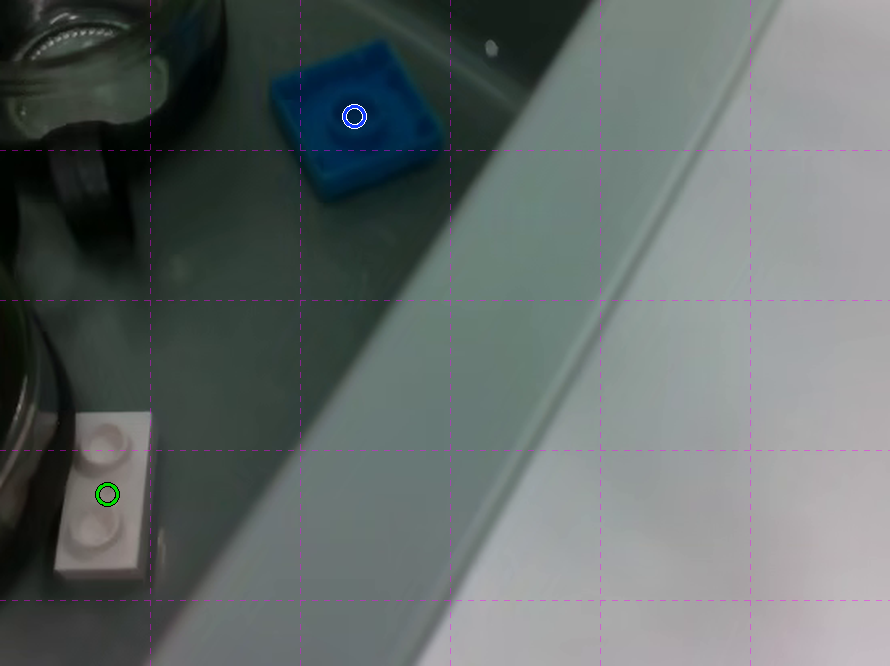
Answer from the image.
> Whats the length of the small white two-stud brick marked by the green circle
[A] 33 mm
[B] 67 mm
[A] 33 mm
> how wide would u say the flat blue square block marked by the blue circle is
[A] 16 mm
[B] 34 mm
[B] 34 mm
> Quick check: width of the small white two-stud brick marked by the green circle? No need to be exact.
17 mm.
